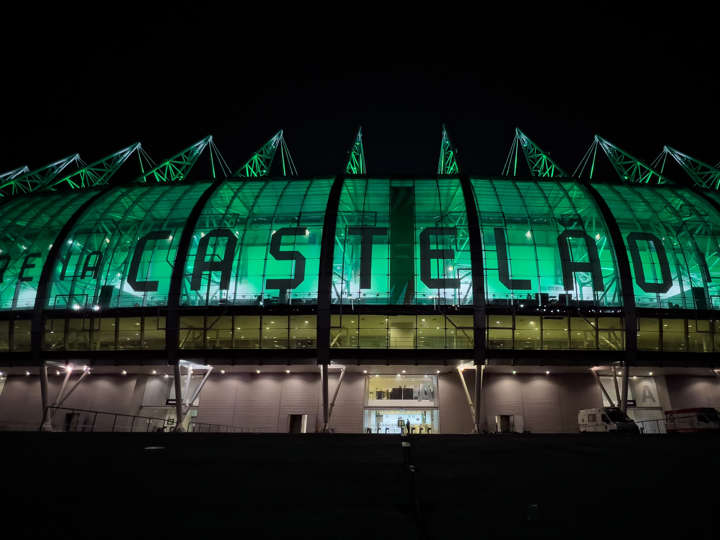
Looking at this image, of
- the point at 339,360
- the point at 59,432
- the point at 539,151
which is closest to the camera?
the point at 59,432

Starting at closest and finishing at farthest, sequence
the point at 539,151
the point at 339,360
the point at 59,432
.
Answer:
the point at 59,432, the point at 339,360, the point at 539,151

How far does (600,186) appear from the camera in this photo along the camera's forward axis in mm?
44799

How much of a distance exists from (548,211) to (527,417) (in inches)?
579

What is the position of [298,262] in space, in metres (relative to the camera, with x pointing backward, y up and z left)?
(-40.64, 0.49, 4.02)

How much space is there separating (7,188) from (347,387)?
4352cm

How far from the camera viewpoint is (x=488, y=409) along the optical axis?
42719 mm

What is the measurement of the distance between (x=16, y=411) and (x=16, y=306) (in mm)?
8789

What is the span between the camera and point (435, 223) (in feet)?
138

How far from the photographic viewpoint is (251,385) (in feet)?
145

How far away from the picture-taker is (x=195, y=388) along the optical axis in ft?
146

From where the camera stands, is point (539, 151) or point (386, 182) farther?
point (539, 151)

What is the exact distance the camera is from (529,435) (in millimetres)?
23881

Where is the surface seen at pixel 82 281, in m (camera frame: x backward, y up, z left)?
(-42.83, -0.81, 18.85)

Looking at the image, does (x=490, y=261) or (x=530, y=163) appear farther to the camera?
(x=530, y=163)

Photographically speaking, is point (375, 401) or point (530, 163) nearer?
point (375, 401)

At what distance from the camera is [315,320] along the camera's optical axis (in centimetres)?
3940

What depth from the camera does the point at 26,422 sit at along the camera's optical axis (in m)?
45.9

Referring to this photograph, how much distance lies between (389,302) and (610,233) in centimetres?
1574

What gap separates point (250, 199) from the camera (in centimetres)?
4492

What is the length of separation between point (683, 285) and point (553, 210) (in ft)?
32.9

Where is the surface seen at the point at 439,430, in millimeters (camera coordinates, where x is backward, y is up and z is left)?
(-42305, -11273, -5574)

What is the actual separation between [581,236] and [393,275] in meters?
13.2
